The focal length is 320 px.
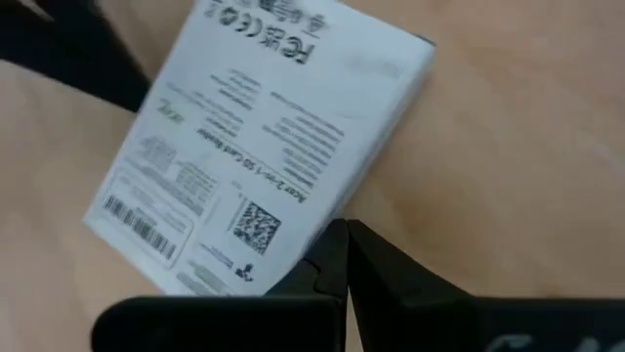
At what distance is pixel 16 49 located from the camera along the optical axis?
0.099 metres

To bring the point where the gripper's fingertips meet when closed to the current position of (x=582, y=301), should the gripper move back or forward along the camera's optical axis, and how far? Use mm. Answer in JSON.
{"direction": "back", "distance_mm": 74}

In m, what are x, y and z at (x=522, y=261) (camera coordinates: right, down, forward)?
(0.065, 0.026, 0.098)

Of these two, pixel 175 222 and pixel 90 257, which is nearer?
pixel 175 222

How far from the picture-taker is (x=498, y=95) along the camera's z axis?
10.1 cm

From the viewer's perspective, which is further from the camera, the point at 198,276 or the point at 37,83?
the point at 37,83

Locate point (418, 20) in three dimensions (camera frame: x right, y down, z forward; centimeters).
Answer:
(3.6, -5.5, 10.9)

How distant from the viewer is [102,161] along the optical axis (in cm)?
14.8

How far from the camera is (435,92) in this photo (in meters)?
0.107

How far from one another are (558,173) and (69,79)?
0.534 feet

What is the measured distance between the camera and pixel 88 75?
111 millimetres

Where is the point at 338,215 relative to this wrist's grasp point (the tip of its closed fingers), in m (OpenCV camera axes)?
(-0.002, -0.005, 0.003)

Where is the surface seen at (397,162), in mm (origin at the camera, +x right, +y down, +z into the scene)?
(29, -5, 110)

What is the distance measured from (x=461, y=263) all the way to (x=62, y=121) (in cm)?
18.9

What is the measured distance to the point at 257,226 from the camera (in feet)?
0.344

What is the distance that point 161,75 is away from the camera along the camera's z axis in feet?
0.383

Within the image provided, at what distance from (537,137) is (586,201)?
0.92 inches

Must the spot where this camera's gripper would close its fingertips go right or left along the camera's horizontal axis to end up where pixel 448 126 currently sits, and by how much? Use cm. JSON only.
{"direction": "right", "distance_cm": 3.5}

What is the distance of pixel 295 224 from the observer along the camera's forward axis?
0.102m

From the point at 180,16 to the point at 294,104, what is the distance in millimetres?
79

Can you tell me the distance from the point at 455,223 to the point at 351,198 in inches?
1.40

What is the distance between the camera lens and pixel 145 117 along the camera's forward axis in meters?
0.117

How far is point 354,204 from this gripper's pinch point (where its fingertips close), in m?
0.011

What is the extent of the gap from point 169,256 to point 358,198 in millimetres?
71

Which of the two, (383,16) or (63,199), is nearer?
(383,16)
